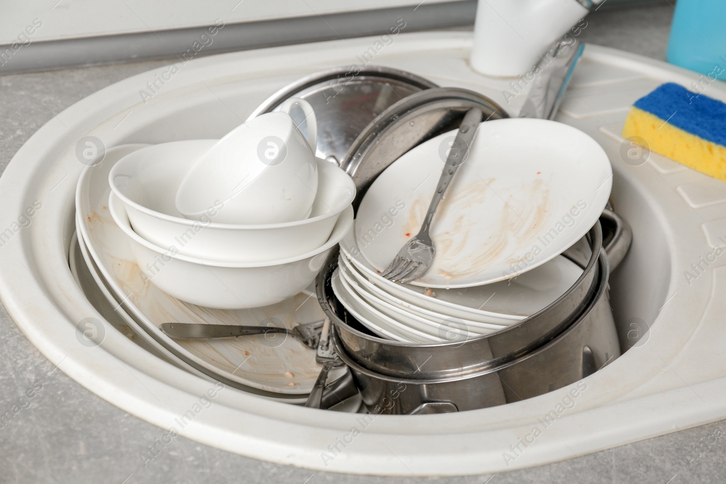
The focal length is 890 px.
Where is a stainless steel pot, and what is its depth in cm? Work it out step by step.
Location: (505, 377)
Edges: (366, 403), (616, 336)
Size in pixels = √((616 - 366)² + (403 - 336)²) = 259 px
True size ≈ 19.5 cm
Depth = focal length × true size / size in pixels = 890 × 19.5 / 259 = 67.0 cm
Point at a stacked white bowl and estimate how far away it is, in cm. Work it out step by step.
Location: (233, 212)
Edges: (118, 223), (353, 197)
Size in pixels = √((353 - 118)² + (223 - 197)²) = 236 px
True size ≈ 18.2 cm
Depth = focal length × true size / size in pixels = 890 × 18.2 / 236 = 68.6 cm
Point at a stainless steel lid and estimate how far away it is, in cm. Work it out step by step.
Location: (346, 101)
Edges: (249, 117), (430, 81)
Size in pixels = √((430 - 249)² + (117 - 81)²) = 185 px
True size ≈ 18.7 cm
Depth = focal length × true size / size in pixels = 890 × 18.7 / 185 = 90.0 cm
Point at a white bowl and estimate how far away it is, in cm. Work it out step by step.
Location: (210, 237)
Edges: (112, 189), (330, 228)
Size in pixels = √((330 - 112)² + (228 - 189)²) = 221 px
True size ≈ 16.6 cm
Depth = focal length × true size / size in pixels = 890 × 16.6 / 221 = 66.9 cm
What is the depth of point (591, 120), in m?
0.877
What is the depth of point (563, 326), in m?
0.663
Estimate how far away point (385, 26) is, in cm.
105.7
